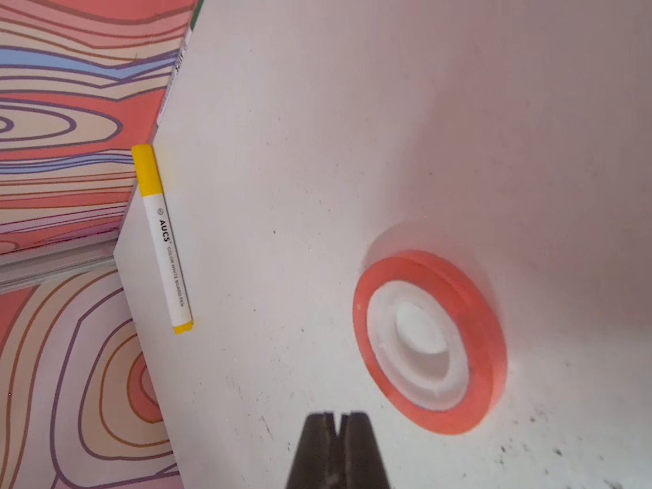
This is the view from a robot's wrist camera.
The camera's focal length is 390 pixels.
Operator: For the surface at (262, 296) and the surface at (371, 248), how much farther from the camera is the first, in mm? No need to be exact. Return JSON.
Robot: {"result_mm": 78}
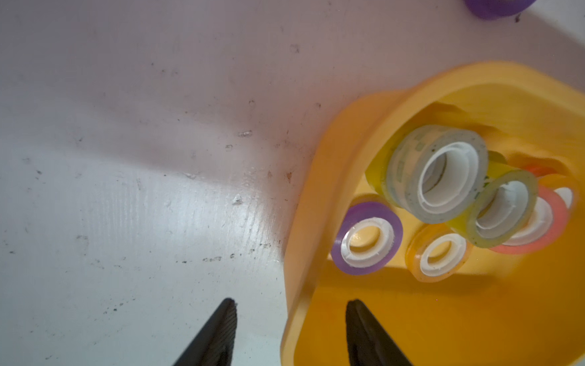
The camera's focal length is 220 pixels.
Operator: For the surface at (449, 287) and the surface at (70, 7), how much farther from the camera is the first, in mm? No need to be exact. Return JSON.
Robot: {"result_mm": 118}
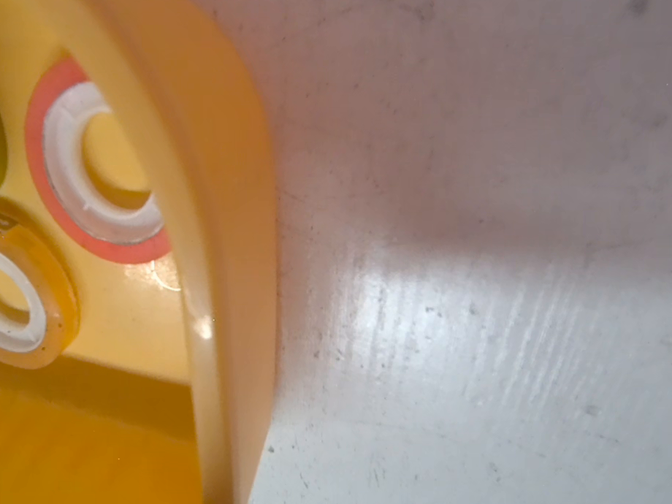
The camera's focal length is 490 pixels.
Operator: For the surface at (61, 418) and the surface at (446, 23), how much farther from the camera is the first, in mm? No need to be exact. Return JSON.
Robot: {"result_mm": 67}
